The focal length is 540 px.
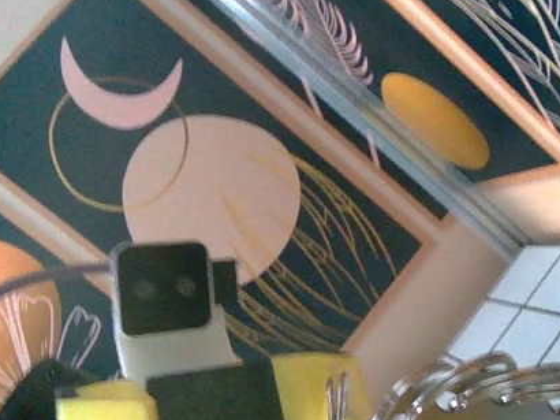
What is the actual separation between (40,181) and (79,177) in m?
0.052

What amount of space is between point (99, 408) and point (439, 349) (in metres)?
0.730

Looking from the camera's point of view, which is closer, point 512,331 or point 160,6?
point 512,331

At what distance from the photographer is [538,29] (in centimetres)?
44.5

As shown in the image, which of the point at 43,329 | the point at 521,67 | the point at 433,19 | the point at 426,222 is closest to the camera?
the point at 521,67

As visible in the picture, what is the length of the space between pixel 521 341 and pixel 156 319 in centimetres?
51.1

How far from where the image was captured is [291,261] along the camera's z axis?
80.0 cm

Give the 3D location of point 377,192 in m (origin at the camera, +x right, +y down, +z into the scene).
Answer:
(0.150, -0.026, 0.818)

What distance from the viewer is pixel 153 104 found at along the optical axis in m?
0.797

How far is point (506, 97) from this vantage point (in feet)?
1.823

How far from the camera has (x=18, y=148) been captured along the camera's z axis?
0.775 m

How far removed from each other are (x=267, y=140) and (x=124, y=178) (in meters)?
0.209

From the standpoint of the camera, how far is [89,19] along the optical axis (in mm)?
796

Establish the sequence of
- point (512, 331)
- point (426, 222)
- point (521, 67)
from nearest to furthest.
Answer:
point (521, 67) < point (512, 331) < point (426, 222)

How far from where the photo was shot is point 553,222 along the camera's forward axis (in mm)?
699

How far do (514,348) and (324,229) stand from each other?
0.319 metres

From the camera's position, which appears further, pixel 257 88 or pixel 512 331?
pixel 257 88

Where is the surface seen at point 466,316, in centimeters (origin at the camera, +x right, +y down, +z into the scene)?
(29.1, 16.6, 81.2)

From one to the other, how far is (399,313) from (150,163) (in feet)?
1.403

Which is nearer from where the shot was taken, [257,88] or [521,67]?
[521,67]

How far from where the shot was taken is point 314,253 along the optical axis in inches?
31.65

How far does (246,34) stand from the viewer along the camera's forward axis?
81.5cm

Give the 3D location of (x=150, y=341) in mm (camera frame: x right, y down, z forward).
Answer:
(-57, 58, 240)
